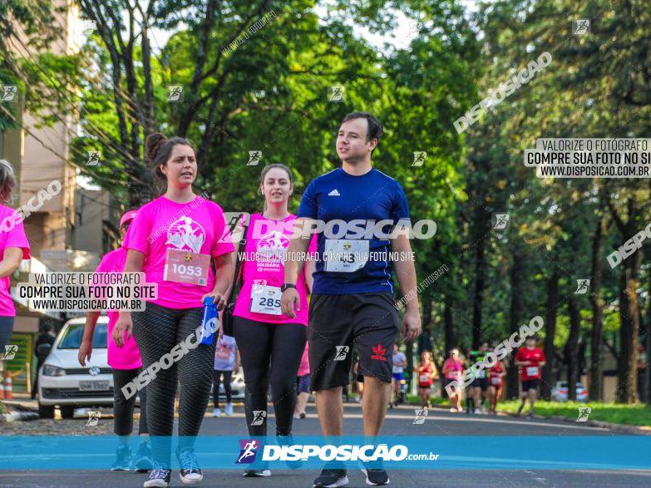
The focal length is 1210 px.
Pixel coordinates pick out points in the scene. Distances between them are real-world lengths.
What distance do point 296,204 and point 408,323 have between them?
73.5 ft

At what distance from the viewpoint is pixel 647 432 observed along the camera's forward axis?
1897 centimetres

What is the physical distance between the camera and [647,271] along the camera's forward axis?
153 feet

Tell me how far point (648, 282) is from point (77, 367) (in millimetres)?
32253

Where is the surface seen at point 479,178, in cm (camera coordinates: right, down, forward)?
(509, -217, 3986)

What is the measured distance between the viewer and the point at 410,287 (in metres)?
6.97

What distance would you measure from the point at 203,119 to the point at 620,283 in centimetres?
1533

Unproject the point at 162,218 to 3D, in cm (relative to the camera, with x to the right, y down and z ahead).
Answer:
(-95, -15, 705)

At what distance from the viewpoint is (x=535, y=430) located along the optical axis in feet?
60.4

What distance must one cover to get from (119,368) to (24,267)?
17.0m

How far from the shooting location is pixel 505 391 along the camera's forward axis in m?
56.6

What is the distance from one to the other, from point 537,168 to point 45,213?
1916 centimetres

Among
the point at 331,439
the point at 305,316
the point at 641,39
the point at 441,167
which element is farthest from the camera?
the point at 441,167

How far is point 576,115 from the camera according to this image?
2625cm

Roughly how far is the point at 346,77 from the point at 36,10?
748cm

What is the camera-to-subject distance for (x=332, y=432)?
694 cm

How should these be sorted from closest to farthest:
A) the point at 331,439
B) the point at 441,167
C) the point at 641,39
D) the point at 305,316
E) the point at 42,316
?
the point at 331,439, the point at 305,316, the point at 641,39, the point at 441,167, the point at 42,316

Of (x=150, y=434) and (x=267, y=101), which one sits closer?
(x=150, y=434)

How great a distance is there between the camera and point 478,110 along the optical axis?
88.3 feet

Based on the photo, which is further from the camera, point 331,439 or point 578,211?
point 578,211

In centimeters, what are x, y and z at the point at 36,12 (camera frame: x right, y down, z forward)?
(-546, -437, 2286)

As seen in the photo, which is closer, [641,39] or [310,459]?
[310,459]

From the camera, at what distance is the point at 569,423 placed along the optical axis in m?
22.0
